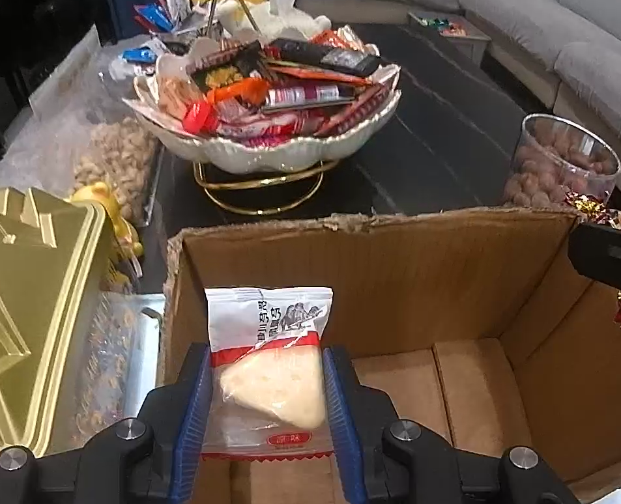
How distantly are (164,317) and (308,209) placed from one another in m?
0.277

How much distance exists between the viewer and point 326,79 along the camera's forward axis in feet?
1.153

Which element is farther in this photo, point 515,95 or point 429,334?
point 515,95

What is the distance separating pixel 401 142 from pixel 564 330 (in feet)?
1.112

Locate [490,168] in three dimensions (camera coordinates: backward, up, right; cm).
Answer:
(-47.2, 10.6, 23.3)

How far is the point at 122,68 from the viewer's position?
514 millimetres

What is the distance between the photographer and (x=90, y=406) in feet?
0.715

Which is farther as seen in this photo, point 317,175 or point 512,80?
point 512,80

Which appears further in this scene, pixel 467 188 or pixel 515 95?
pixel 515 95

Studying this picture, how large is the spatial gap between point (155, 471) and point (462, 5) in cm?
188.2

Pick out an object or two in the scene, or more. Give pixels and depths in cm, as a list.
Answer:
- open cardboard box (598, 326): 18.9 cm

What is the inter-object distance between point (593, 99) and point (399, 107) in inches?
29.43

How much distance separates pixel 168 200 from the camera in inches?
16.77

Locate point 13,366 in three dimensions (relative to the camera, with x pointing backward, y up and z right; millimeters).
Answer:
(-164, -62, -156)

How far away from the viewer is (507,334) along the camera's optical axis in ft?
0.952

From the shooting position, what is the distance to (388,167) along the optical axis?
46.3cm

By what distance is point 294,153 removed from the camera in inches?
12.73

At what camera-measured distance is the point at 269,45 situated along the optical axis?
0.445m
